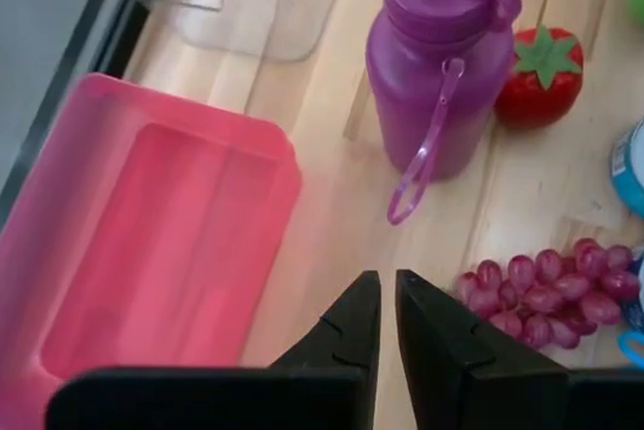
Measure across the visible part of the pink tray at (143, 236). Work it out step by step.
Real span ≈ 19.5 cm
Edges: (2, 230), (251, 319)
Span in pixels = √((251 − 2)² + (319 − 230)²) = 264 px
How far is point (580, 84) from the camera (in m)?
0.257
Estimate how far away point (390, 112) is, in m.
0.201
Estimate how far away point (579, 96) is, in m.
0.304
